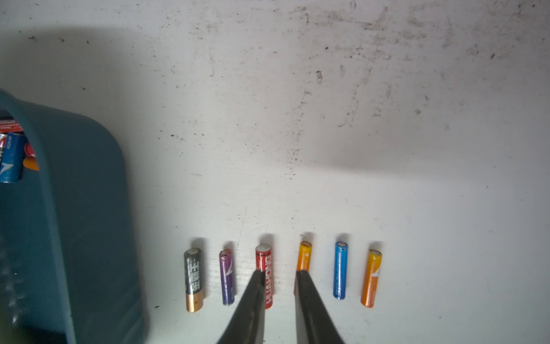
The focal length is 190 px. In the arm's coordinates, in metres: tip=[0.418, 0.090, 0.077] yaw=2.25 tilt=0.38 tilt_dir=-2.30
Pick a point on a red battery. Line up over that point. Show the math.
Red battery: pixel (262, 248)
Going straight down, the gripper lands at: (281, 227)
Offset right in the picture: about -0.015 m
Offset up in the picture: about -0.014 m
Picture right, in the arm's axes = (cos(yaw), sin(yaw)) = (cos(2.25), sin(2.25)) = (-0.628, 0.778)
Picture up, in the arm's axes = (-sin(yaw), cos(yaw)) = (-0.778, -0.628)
Move = offset right * picture right + offset up * picture up = -0.015 * (-0.628, 0.778) + (-0.014) * (-0.778, -0.628) = (0.020, -0.003) m
Goal = tip + move = (0.418, 0.090) + (0.020, -0.003) = (0.438, 0.087) m
Length of the move = sqrt(0.020^2 + (-0.003)^2) = 0.02022 m
Already lined up (within 0.02 m)? 0.02022 >= 0.02, so no
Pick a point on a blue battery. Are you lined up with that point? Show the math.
Blue battery: pixel (341, 254)
Going straight down, the gripper lands at: (281, 227)
Offset right in the picture: about 0.047 m
Offset up in the picture: about -0.016 m
Picture right, in the arm's axes = (cos(yaw), sin(yaw)) = (cos(2.25), sin(2.25)) = (-0.628, 0.778)
Picture up, in the arm's axes = (-sin(yaw), cos(yaw)) = (-0.778, -0.628)
Move = offset right * picture right + offset up * picture up = 0.047 * (-0.628, 0.778) + (-0.016) * (-0.778, -0.628) = (-0.017, 0.047) m
Goal = tip + move = (0.418, 0.090) + (-0.017, 0.047) = (0.401, 0.137) m
Length of the move = sqrt((-0.017)^2 + 0.047^2) = 0.050 m
Lined up (within 0.02 m)? 0.050 >= 0.02, so no
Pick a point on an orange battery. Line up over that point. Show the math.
Orange battery: pixel (375, 256)
Going straight down, the gripper lands at: (281, 227)
Offset right in the picture: about 0.074 m
Offset up in the picture: about -0.016 m
Picture right, in the arm's axes = (cos(yaw), sin(yaw)) = (cos(2.25), sin(2.25)) = (-0.628, 0.778)
Picture up, in the arm's axes = (-sin(yaw), cos(yaw)) = (-0.778, -0.628)
Move = offset right * picture right + offset up * picture up = 0.074 * (-0.628, 0.778) + (-0.016) * (-0.778, -0.628) = (-0.034, 0.068) m
Goal = tip + move = (0.418, 0.090) + (-0.034, 0.068) = (0.384, 0.158) m
Length of the move = sqrt((-0.034)^2 + 0.068^2) = 0.076 m
Already lined up (within 0.02 m)? 0.076 >= 0.02, so no
